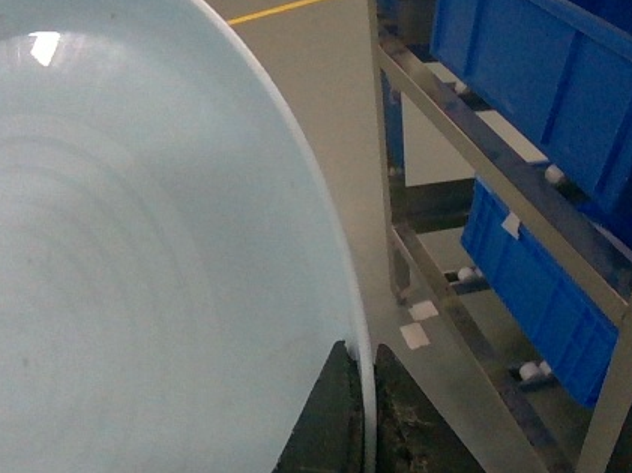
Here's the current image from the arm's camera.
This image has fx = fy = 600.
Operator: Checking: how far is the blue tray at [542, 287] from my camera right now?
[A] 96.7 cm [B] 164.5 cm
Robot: [A]
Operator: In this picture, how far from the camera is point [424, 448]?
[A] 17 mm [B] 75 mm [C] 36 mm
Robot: [B]
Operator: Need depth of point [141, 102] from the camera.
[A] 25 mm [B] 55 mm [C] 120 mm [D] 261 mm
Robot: [C]
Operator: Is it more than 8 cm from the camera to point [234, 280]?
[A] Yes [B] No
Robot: [A]
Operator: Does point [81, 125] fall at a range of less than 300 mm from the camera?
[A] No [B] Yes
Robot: [B]
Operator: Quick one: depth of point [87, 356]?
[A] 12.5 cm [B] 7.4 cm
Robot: [A]
